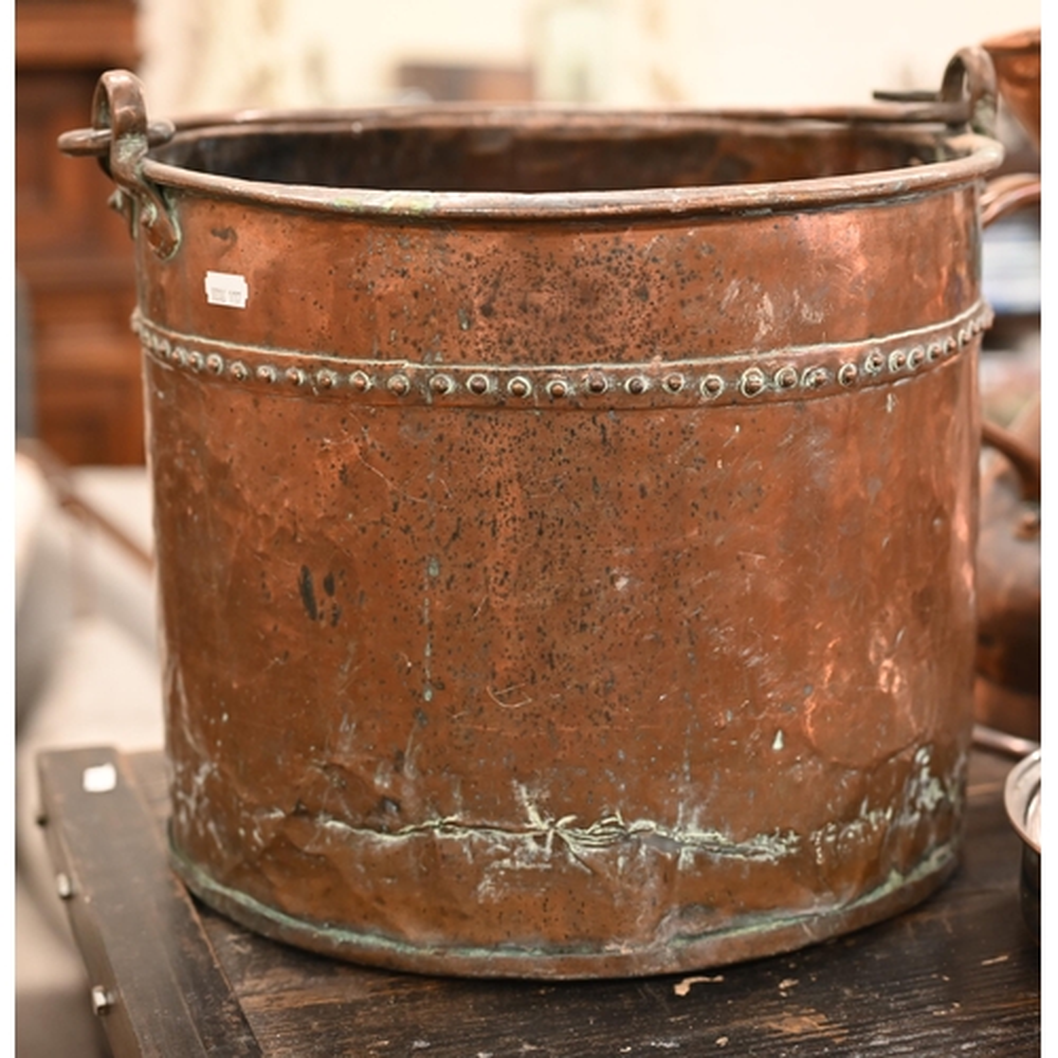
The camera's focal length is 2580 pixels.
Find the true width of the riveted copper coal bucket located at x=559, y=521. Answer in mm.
approx. 411 millimeters
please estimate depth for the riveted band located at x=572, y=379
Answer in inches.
approx. 46.1 inches
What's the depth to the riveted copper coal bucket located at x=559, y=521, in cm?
approx. 118.7 centimeters
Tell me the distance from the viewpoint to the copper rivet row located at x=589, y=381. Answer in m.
approx. 1.171 meters
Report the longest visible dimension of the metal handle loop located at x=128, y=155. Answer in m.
approx. 0.091 meters
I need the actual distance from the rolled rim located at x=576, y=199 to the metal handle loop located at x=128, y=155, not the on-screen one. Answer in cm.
approx. 23.6 centimeters
